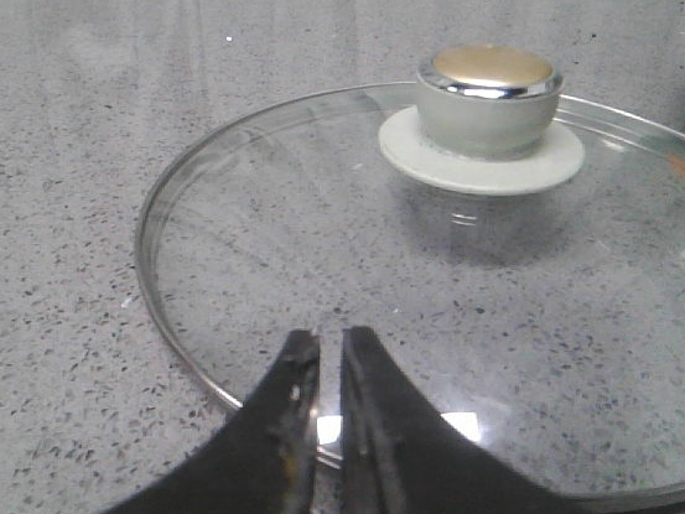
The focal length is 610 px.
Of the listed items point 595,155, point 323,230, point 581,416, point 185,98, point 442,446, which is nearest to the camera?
point 442,446

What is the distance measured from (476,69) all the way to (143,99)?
205 mm

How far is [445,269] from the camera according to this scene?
0.215m

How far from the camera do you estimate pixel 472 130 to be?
0.198 m

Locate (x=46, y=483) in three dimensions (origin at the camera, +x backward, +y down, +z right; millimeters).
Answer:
(-147, 53, -70)

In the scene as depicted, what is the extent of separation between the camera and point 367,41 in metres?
0.421

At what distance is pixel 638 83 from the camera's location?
1.188ft

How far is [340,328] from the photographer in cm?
19.0

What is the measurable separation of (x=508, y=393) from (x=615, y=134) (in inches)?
7.38

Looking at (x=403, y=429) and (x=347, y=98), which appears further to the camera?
(x=347, y=98)

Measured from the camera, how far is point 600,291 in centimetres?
20.7

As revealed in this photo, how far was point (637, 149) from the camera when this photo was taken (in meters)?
0.291

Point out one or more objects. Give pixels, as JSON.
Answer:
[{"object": "glass lid", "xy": [451, 290]}]

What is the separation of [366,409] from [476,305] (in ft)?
0.402

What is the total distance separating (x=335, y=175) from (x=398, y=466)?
0.686 feet

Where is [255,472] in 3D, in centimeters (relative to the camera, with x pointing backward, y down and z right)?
(-6.7, 2.3, -0.9)

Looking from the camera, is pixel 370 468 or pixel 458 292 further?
pixel 458 292

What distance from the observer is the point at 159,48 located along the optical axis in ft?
1.324
